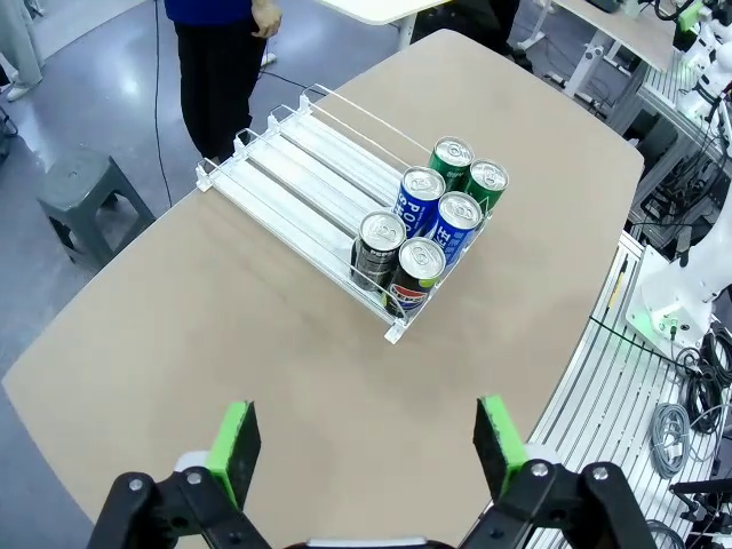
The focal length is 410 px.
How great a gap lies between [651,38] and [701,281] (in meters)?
1.403

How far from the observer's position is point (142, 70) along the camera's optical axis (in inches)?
77.72

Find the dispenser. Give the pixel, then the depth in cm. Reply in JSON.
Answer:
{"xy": [300, 154], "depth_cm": 63.3}

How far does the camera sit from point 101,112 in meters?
1.796

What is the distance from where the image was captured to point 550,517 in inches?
3.52

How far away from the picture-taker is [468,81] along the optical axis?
2.621ft

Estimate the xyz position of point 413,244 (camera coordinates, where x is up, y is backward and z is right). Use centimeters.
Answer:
(3.6, -44.5, 4.9)

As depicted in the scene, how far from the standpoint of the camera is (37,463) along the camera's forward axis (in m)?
1.046

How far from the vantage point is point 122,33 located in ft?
7.022

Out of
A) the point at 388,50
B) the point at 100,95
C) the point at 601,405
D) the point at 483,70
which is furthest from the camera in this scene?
the point at 388,50

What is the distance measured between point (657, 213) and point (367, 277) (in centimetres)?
193.2

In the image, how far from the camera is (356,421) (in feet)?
1.554

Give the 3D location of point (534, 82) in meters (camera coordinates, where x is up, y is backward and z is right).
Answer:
(0.463, -0.849, 0.396)

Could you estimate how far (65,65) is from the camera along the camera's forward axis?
1956 millimetres

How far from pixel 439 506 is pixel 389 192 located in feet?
1.469

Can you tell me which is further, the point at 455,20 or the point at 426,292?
the point at 455,20

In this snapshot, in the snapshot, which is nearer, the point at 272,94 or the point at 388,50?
the point at 272,94

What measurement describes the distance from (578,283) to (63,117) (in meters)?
2.544
